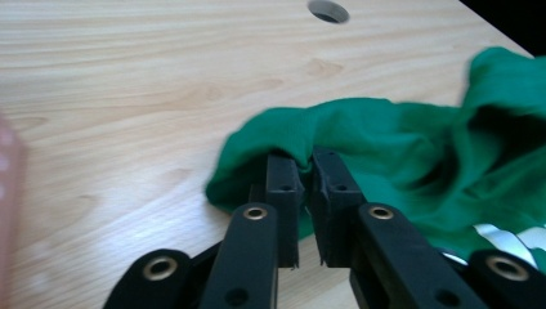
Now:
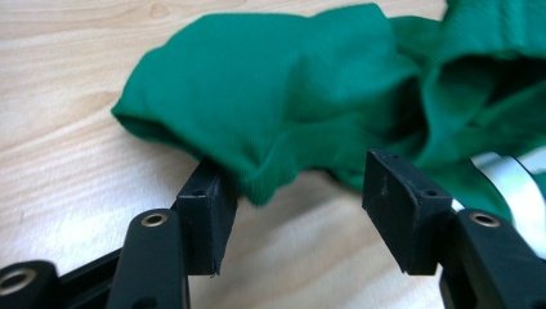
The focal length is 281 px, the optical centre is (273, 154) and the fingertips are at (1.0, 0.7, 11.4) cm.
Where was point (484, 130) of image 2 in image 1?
[480, 202]
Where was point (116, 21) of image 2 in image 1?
[183, 103]
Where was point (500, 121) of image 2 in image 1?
[493, 196]
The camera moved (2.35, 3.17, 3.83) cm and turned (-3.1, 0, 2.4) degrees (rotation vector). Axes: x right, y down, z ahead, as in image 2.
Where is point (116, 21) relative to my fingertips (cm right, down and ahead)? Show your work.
Same point in image 1: (183, 103)
Lens distortion: small
Corrected for the turn = (183, 103) rotated by (3.1, 0, -2.4) degrees = (180, 91)
Disparity in y = 91 - 21 = 70 px
Pixels from centre = 91 - 154 = -63 px
Depth = (focal length * move down - pixels from centre * move ahead) / disparity = (281 * 3.17 - (-63) * 3.83) / 70 = (890.77 - (-241.29)) / 70 = 1132.06 / 70 = 16.2 cm
Right of the camera: about -9.2 cm
Down from the camera: about -7.8 cm
From the fingertips = (right, down, depth) - fingertips = (-9.2, -7.8, 16.2) - (1.0, 0.7, 11.4) = (-10.2, -8.5, 4.8) cm
Between the fingers? no
